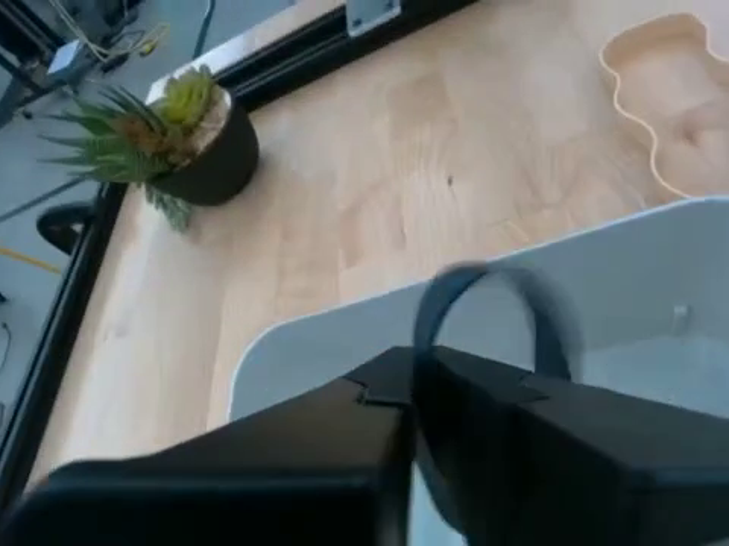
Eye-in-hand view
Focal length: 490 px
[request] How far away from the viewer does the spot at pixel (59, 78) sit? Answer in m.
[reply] The spot at pixel (59, 78) sits about 3.747 metres away.
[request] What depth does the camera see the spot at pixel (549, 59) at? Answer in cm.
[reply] Estimated at 33.2 centimetres.
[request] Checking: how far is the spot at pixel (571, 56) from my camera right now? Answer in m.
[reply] Maybe 0.324 metres.
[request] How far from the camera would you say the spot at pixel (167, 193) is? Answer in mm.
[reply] It's about 398 millimetres away.
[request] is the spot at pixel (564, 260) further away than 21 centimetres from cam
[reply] No.
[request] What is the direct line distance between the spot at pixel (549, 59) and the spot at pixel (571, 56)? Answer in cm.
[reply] Just about 1.5 centimetres.
